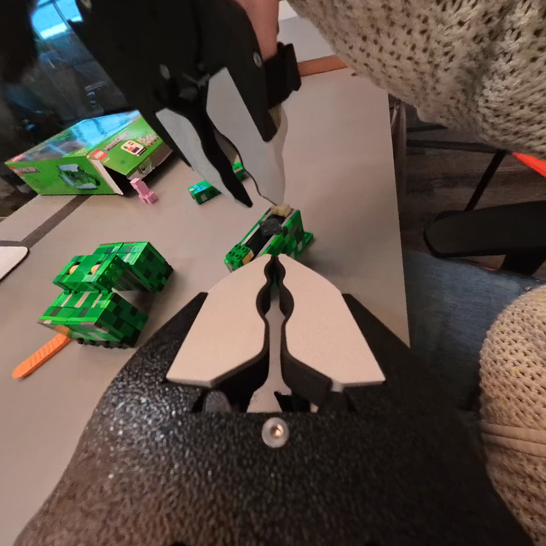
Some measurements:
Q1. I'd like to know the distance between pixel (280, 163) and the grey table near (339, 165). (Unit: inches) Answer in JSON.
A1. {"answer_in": 8.7}

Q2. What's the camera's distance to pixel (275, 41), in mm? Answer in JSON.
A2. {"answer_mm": 132}

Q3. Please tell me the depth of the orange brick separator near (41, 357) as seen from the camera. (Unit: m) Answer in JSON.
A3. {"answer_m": 0.232}

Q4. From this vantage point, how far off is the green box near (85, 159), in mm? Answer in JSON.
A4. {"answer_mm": 396}

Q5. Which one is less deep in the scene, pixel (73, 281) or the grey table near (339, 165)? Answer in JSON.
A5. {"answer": "pixel (73, 281)"}

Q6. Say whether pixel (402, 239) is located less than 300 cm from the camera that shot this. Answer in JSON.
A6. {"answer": true}

